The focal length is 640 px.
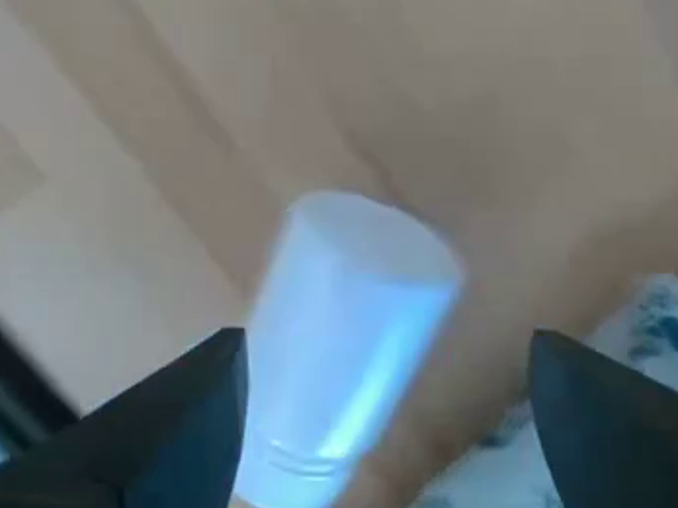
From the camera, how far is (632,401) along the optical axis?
0.249 feet

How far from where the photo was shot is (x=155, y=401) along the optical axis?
0.074 meters

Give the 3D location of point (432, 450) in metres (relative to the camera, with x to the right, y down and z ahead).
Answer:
(0.026, 0.054, 0.176)

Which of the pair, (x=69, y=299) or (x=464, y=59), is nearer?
(x=464, y=59)

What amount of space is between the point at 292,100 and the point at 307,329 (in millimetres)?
53

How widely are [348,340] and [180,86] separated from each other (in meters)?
0.071

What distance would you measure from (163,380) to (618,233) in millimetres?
114

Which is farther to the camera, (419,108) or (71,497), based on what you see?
(419,108)

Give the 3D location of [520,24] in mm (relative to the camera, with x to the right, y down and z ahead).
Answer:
(39, -49, 135)

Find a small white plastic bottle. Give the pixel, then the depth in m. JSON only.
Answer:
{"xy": [340, 348], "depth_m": 0.129}

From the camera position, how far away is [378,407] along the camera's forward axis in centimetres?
13.8

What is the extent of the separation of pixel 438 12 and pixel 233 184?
6.1cm

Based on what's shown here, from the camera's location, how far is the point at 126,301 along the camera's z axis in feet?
0.552

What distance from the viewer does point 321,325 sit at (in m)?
0.129

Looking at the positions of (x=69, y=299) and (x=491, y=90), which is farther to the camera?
(x=69, y=299)

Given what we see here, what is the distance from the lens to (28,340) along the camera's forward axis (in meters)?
0.176

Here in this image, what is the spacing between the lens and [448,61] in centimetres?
13.9

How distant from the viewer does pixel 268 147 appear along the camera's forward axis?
0.491ft
